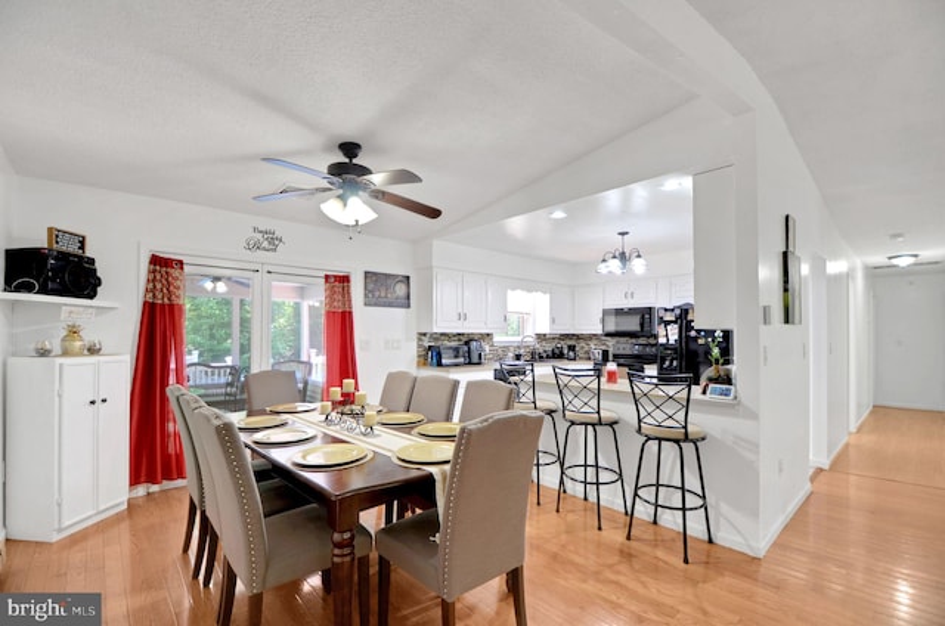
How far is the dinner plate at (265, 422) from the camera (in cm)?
275.2
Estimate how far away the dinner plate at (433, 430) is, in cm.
253.7
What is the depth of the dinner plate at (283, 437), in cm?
244.2
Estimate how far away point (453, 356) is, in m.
5.539
